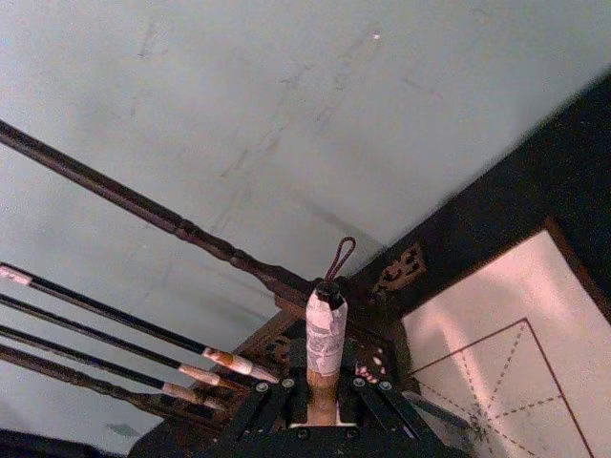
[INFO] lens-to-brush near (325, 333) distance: 13.8 cm.
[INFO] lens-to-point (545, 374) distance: 21.5 cm.
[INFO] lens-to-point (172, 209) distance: 38.7 cm.
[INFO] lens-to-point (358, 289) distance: 32.6 cm.
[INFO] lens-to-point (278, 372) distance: 34.0 cm.
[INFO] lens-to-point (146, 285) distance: 47.4 cm.
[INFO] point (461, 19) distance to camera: 26.3 cm.
